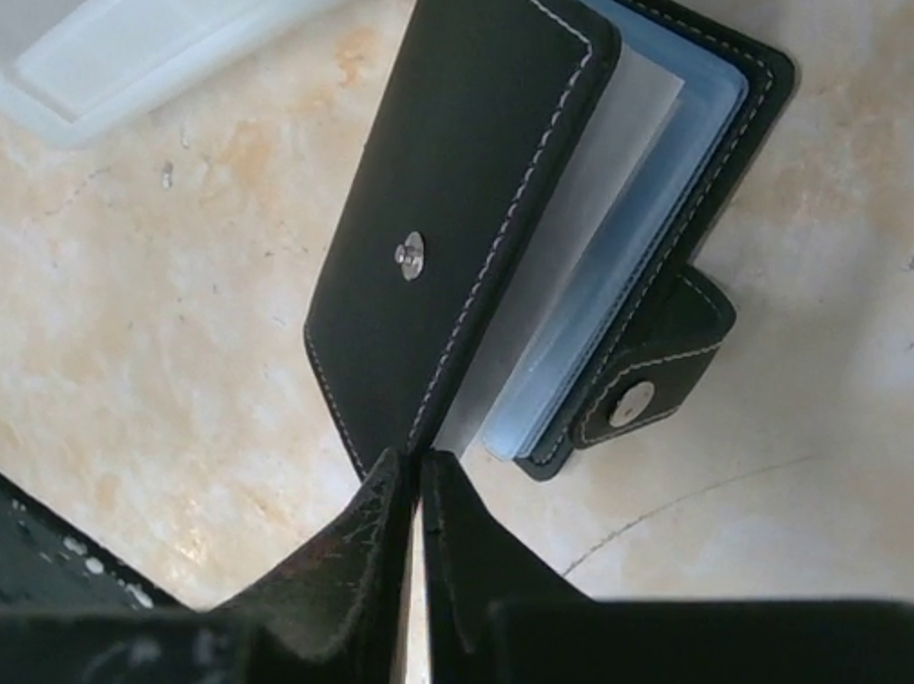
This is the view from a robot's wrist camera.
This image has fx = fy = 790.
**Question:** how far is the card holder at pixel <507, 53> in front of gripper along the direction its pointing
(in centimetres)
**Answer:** 3.5

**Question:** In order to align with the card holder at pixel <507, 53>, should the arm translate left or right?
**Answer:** right

